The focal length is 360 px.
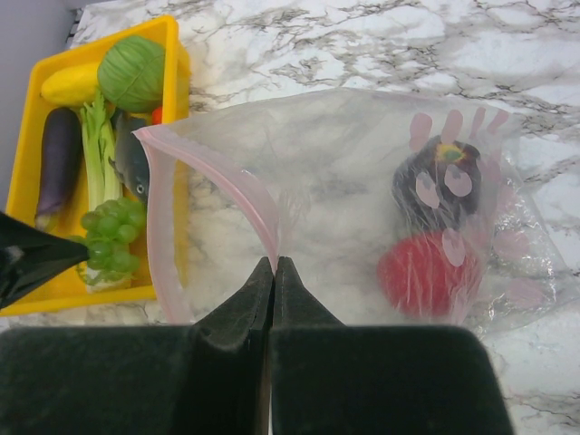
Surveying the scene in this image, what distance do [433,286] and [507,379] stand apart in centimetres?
9.8

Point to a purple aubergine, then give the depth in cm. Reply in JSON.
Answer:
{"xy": [59, 163], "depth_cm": 48.7}

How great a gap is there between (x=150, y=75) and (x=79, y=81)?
140mm

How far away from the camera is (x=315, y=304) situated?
9.6cm

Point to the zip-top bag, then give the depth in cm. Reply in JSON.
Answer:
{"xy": [353, 172], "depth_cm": 39.5}

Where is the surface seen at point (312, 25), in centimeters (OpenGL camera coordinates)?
(2.7, 25.9, -47.3)

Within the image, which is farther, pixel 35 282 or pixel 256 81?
pixel 256 81

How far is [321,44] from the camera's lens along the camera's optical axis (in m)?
0.460

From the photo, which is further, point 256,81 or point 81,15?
point 81,15

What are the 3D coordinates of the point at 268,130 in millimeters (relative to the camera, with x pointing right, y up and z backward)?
(-29, 110, -441)

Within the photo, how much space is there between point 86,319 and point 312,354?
0.503m

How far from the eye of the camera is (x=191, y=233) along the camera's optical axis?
1.430 ft

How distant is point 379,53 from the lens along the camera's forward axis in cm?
43.1

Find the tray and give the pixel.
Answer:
(54, 299)

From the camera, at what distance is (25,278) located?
27.1 centimetres

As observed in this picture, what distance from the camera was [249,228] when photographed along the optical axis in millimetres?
414

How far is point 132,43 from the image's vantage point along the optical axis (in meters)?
0.436

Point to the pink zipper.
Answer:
(237, 186)

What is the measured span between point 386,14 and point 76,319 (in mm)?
552

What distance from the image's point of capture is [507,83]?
0.374 meters

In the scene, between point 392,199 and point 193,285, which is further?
point 193,285
